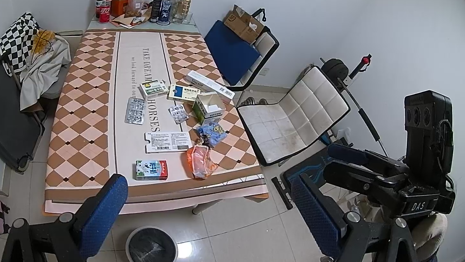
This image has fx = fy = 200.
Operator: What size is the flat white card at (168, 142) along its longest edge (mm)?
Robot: 133 millimetres
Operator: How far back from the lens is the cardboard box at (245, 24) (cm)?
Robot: 116.2 centimetres
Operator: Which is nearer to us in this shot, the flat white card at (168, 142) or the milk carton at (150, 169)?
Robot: the milk carton
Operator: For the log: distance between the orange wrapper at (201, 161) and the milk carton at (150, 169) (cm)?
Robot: 14.9 centimetres
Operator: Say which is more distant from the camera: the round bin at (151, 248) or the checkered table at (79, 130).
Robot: the round bin
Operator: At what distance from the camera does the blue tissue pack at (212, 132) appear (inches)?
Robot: 25.4 inches
